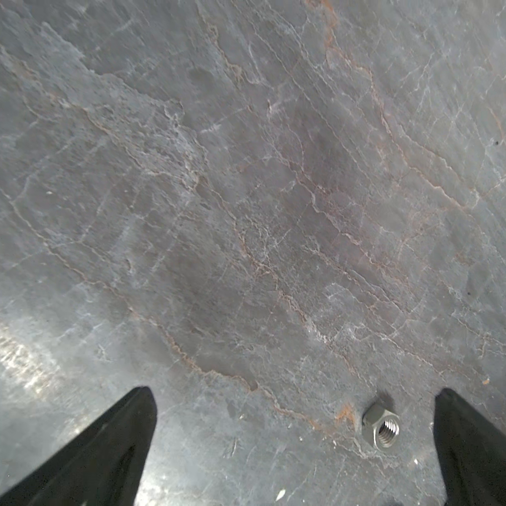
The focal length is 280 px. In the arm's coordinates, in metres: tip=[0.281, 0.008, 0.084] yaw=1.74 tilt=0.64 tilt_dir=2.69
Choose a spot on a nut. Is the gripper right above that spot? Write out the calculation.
Nut: at (379, 420)
Where the gripper would land: (237, 344)
Offset right in the image ≈ 0.091 m
Offset up in the image ≈ -0.054 m
Image right, in the arm's axes = (cos(yaw), sin(yaw)) = (cos(1.74), sin(1.74)) = (-0.168, 0.986)
Image up, in the arm's axes = (-sin(yaw), cos(yaw)) = (-0.986, -0.168)
Move = offset right × image right + offset up × image up = 0.091 × (-0.168, 0.986) + (-0.054) × (-0.986, -0.168) = (0.038, 0.099) m
Goal = tip + move = (0.281, 0.008) + (0.038, 0.099) = (0.319, 0.107) m
Distance to move = √(0.038² + 0.099²) = 0.106 m
Lined up (within 0.02 m)? 0.106 ≥ 0.02, so no
